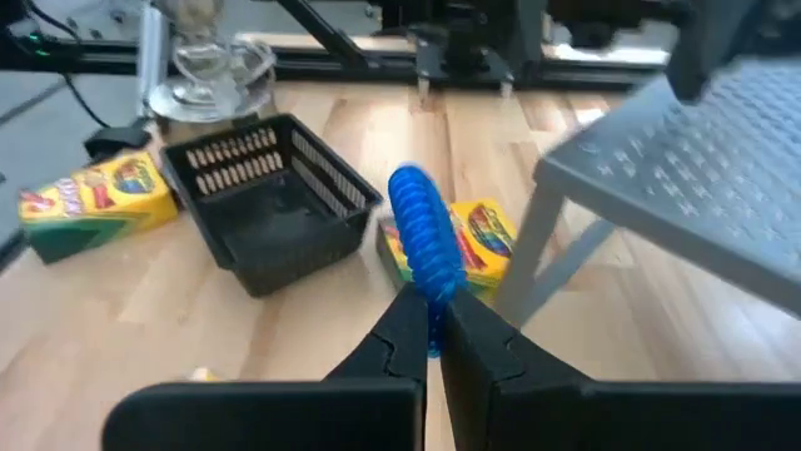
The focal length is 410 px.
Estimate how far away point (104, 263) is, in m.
0.300
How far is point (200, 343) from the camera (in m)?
0.253
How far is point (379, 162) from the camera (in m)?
0.408
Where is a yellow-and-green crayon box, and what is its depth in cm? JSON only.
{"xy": [107, 202], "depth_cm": 30.9}
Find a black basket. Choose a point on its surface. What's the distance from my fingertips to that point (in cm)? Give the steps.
Where the fingertips would meet: pixel (437, 297), depth ≈ 10.9 cm
Black basket: pixel (279, 201), depth ≈ 35.5 cm
Ahead = object depth - fingertip depth = 35.5 - 10.9 = 24.6 cm
Right of the fingertips ≈ -11.4 cm
Down from the fingertips ≈ -4.2 cm
Total distance = √(ahead² + right² + down²) = √(24.6² + (-11.4)² + (-4.2)²) = 27.4 cm
